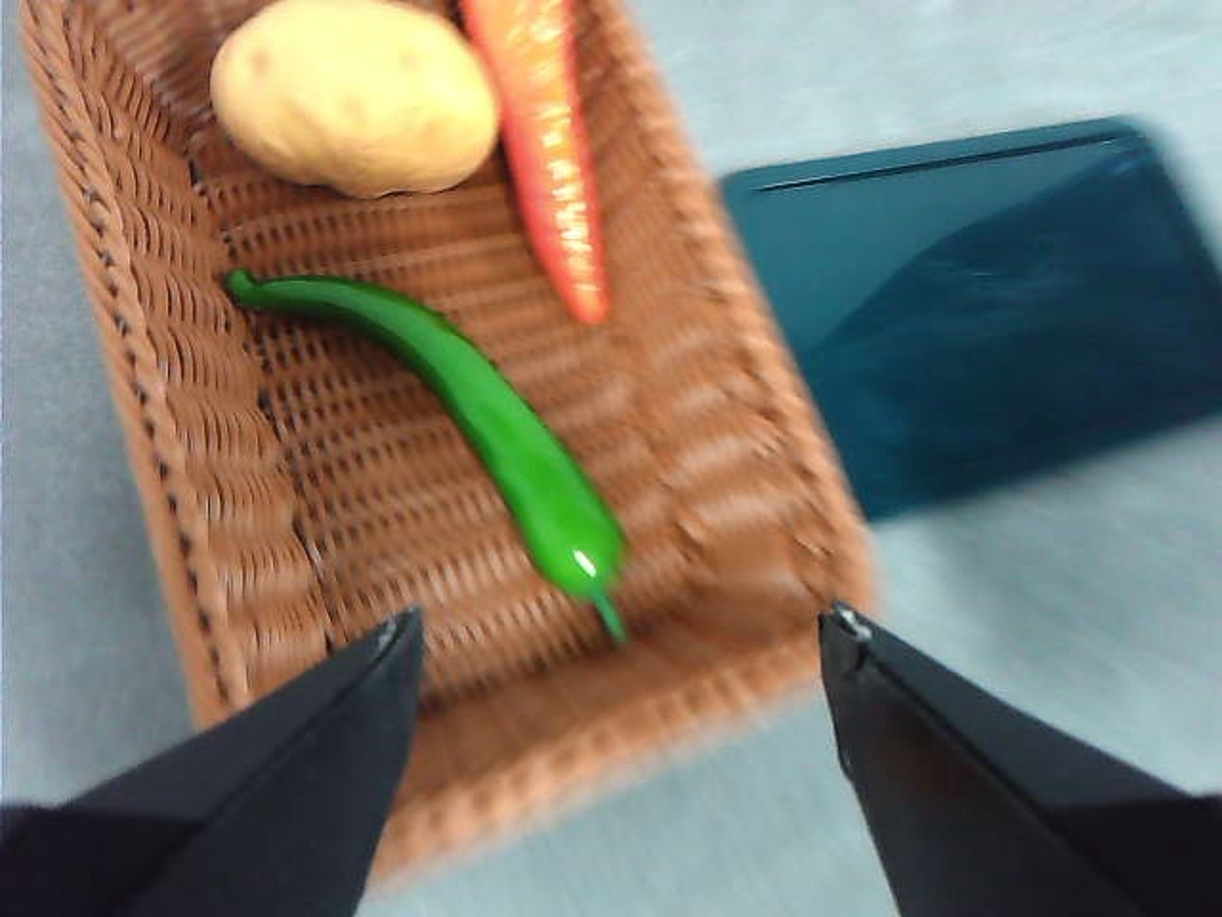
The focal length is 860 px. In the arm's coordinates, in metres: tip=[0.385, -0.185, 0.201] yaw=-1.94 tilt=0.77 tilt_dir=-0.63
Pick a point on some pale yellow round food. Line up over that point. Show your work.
Pale yellow round food: pixel (354, 92)
Going straight down, the gripper lands at: (515, 717)
Error right in the image ≈ -0.065 m
Error up in the image ≈ 0.192 m
Image right, in the arm's axes = (cos(yaw), sin(yaw)) = (cos(-1.94), sin(-1.94)) = (-0.361, -0.933)
Image up, in the arm's axes = (-sin(yaw), cos(yaw)) = (0.933, -0.361)
Move = error right × image right + error up × image up = -0.065 × (-0.361, -0.933) + 0.192 × (0.933, -0.361) = (0.203, -0.009) m
Target = tip + move = (0.385, -0.185) + (0.203, -0.009) = (0.588, -0.194) m
Distance to move = √(0.203² + (-0.009)²) = 0.203 m
Lined up before the move (within 0.02 m)? 0.203 ≥ 0.02, so no
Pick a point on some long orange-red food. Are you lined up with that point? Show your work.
Long orange-red food: pixel (547, 142)
Going straight down, the gripper lands at: (515, 717)
Error right in the image ≈ 0.001 m
Error up in the image ≈ 0.198 m
Image right, in the arm's axes = (cos(yaw), sin(yaw)) = (cos(-1.94), sin(-1.94)) = (-0.361, -0.933)
Image up, in the arm's axes = (-sin(yaw), cos(yaw)) = (0.933, -0.361)
Move = error right × image right + error up × image up = 0.001 × (-0.361, -0.933) + 0.198 × (0.933, -0.361) = (0.184, -0.072) m
Target = tip + move = (0.385, -0.185) + (0.184, -0.072) = (0.569, -0.257) m
Distance to move = √(0.184² + (-0.072)²) = 0.198 m
Lined up (within 0.02 m)? 0.198 ≥ 0.02, so no
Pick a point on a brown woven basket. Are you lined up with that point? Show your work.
Brown woven basket: pixel (766, 554)
Going straight down, the gripper lands at: (515, 717)
Error right in the image ≈ 0.081 m
Error up in the image ≈ 0.054 m
Image right, in the arm's axes = (cos(yaw), sin(yaw)) = (cos(-1.94), sin(-1.94)) = (-0.361, -0.933)
Image up, in the arm's axes = (-sin(yaw), cos(yaw)) = (0.933, -0.361)
Move = error right × image right + error up × image up = 0.081 × (-0.361, -0.933) + 0.054 × (0.933, -0.361) = (0.021, -0.095) m
Target = tip + move = (0.385, -0.185) + (0.021, -0.095) = (0.406, -0.280) m
Distance to move = √(0.021² + (-0.095)²) = 0.097 m
Lined up (within 0.02 m)? 0.097 ≥ 0.02, so no
